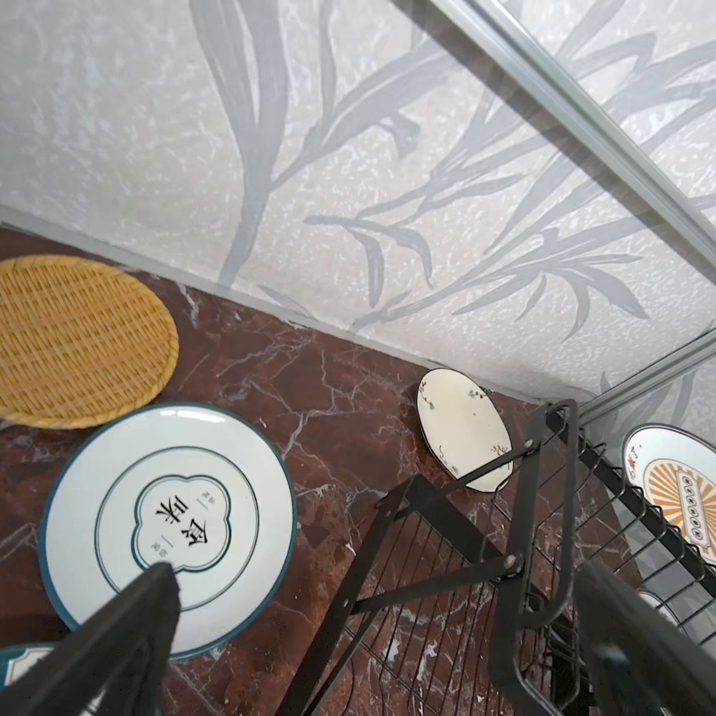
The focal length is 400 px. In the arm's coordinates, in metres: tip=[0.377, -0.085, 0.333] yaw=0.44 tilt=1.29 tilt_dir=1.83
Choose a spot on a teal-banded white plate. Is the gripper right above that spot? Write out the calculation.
Teal-banded white plate: pixel (173, 488)
Where the gripper would land: (138, 708)
Gap right in the picture ≈ -0.027 m (measured in the arm's xy plane; from this camera angle, the point appears right of the landing spot)
Gap up in the picture ≈ 0.144 m
Picture right, in the arm's axes = (cos(yaw), sin(yaw)) = (cos(0.44), sin(0.44)) = (0.905, 0.426)
Picture up, in the arm's axes = (-sin(yaw), cos(yaw)) = (-0.426, 0.905)
Move = gap right × picture right + gap up × picture up = -0.027 × (0.905, 0.426) + 0.144 × (-0.426, 0.905) = (-0.086, 0.119) m
Target = tip + move = (0.377, -0.085) + (-0.086, 0.119) = (0.291, 0.034) m
Distance to move = √((-0.086)² + 0.119²) = 0.147 m
Lined up (within 0.02 m)? 0.147 ≥ 0.02, so no
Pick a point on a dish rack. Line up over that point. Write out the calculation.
Dish rack: pixel (448, 632)
Where the gripper would land: (138, 708)
Gap right in the picture ≈ 0.297 m
Gap up in the picture ≈ 0.075 m
Picture right, in the arm's axes = (cos(yaw), sin(yaw)) = (cos(0.44), sin(0.44)) = (0.905, 0.426)
Picture up, in the arm's axes = (-sin(yaw), cos(yaw)) = (-0.426, 0.905)
Move = gap right × picture right + gap up × picture up = 0.297 × (0.905, 0.426) + 0.075 × (-0.426, 0.905) = (0.237, 0.194) m
Target = tip + move = (0.377, -0.085) + (0.237, 0.194) = (0.614, 0.109) m
Distance to move = √(0.237² + 0.194²) = 0.306 m
Lined up before moving (within 0.02 m)? 0.306 ≥ 0.02, so no
